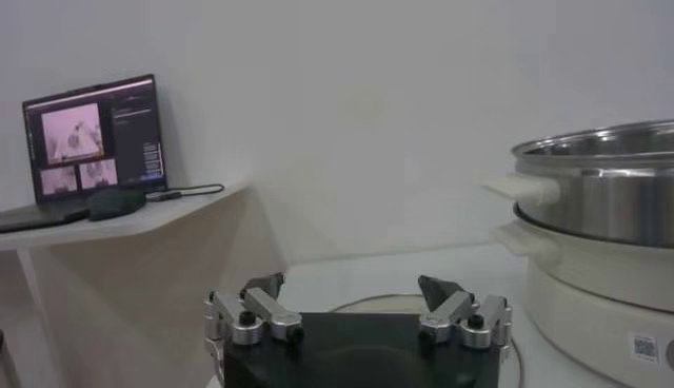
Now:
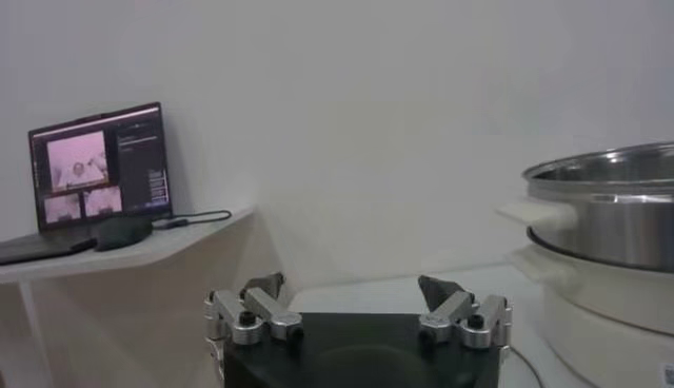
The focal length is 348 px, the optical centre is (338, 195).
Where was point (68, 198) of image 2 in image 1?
[65, 170]
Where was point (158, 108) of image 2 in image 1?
[152, 80]
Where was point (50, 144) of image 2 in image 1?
[44, 116]
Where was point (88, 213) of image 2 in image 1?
[85, 185]
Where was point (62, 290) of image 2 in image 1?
[61, 261]
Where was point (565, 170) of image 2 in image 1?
[554, 147]
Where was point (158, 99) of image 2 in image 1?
[152, 71]
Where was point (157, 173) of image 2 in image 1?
[152, 146]
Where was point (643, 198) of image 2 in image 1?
[628, 172]
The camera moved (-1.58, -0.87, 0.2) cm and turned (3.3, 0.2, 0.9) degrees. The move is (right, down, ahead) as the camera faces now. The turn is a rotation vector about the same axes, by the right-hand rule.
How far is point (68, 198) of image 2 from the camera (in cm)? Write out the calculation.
In image 1: (65, 170)
Lens distortion: small
With the camera's turn undone = (65, 170) rotated by (-3.3, -0.2, -0.9) degrees = (63, 194)
Parallax in x = 63 - 68 = -5 px, too small to triangulate
Estimated depth ≈ 80.1 cm
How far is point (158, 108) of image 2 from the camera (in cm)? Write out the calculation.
In image 1: (152, 80)
Lens distortion: small
With the camera's turn undone = (152, 80) rotated by (-3.3, -0.2, -0.9) degrees = (152, 105)
Parallax in x = 152 - 158 = -6 px, too small to triangulate
Estimated depth ≈ 75.1 cm
